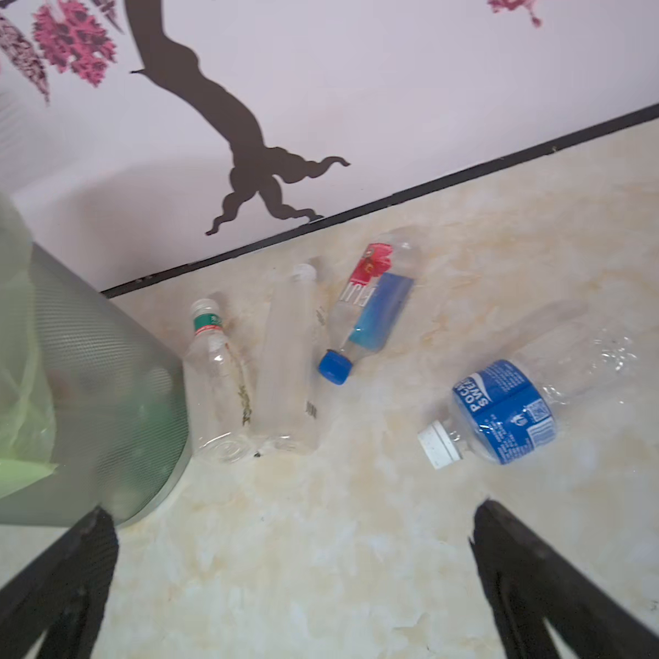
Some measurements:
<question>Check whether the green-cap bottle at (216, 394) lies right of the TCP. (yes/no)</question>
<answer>no</answer>
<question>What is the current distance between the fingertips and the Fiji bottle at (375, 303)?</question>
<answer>Distance is 11.7in.</answer>
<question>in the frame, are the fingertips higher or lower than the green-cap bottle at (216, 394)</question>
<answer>The fingertips are lower in the frame.</answer>
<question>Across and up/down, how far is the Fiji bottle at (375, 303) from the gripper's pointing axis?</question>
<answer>The in-plane displacement from the gripper axis to the Fiji bottle at (375, 303) amounts to 3.4in to the right and 2.8in down.</answer>
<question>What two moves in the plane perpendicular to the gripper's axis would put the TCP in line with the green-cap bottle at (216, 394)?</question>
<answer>Shift 3.1in to the left and 6.4in down.</answer>
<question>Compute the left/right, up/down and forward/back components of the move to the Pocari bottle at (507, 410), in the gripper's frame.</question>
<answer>Move 6.1in to the right, 3.4in down and 5.5in forward.</answer>
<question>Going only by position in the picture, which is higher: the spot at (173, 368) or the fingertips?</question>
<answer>The spot at (173, 368) is higher in the picture.</answer>
